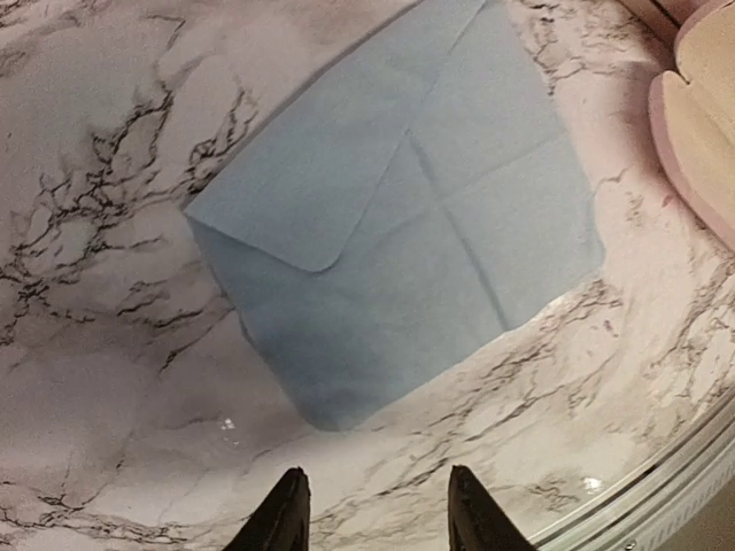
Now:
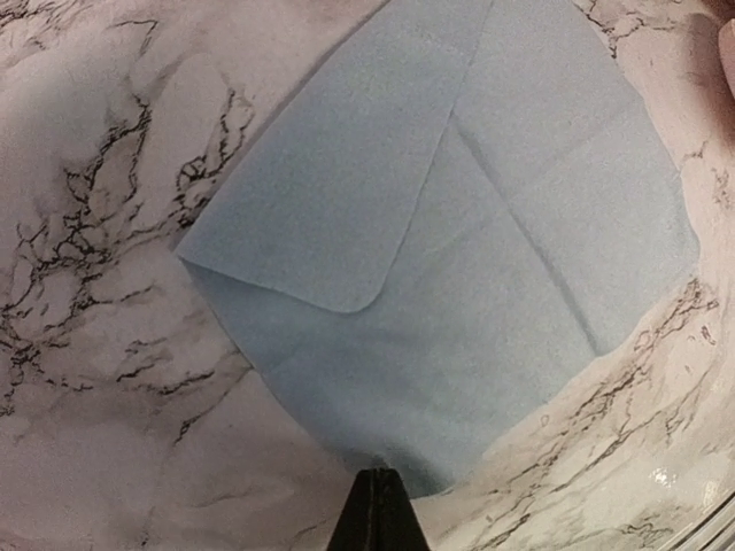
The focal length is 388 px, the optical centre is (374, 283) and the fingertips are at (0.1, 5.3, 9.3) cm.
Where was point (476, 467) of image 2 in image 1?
[402, 408]
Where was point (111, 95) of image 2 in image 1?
[140, 78]
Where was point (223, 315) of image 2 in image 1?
[215, 265]
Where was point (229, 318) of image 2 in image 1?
[220, 268]
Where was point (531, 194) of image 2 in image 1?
[462, 197]
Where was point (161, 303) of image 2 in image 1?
[165, 252]
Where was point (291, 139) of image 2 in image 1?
[285, 135]
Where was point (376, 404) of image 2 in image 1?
[325, 345]
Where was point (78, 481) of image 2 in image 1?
[66, 406]
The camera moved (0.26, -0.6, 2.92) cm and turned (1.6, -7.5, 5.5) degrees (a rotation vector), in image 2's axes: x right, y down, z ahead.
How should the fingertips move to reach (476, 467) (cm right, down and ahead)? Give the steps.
Same point in image 1: (402, 408)
Lens distortion: too large to triangulate
Depth by eye ≈ 9.9 cm
Right of the camera ≈ 2.9 cm
Down from the camera ≈ 5.2 cm
From the fingertips = (right, down, depth) - fingertips = (2.9, 5.2, 9.9) - (0.1, 5.3, 9.3) = (2.8, -0.1, 0.6) cm
Would closing now pinch that exact spot? maybe
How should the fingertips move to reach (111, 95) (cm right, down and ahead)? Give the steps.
Same point in image 1: (140, 78)
Lens distortion: noticeable, but triangulation still works here
With the camera's turn undone = (140, 78) rotated by (-1.6, 7.5, -5.5) degrees = (191, 124)
Parallax in x = 191 - 111 = 80 px
Pixels from centre = 191 - 374 = -183 px
Depth = (focal length · move right - pixels from centre · move ahead) / parallax = (388 · 0.26 - (-183) · 2.92) / 80 = (100.88 - (-534.36)) / 80 = 635.24 / 80 = 7.9 cm
Right of the camera ≈ -7.1 cm
Down from the camera ≈ -5.0 cm
From the fingertips = (right, down, depth) - fingertips = (-7.1, -5.0, 7.9) - (0.1, 5.3, 9.3) = (-7.2, -10.3, -1.4) cm
Would closing now pinch that exact spot? no
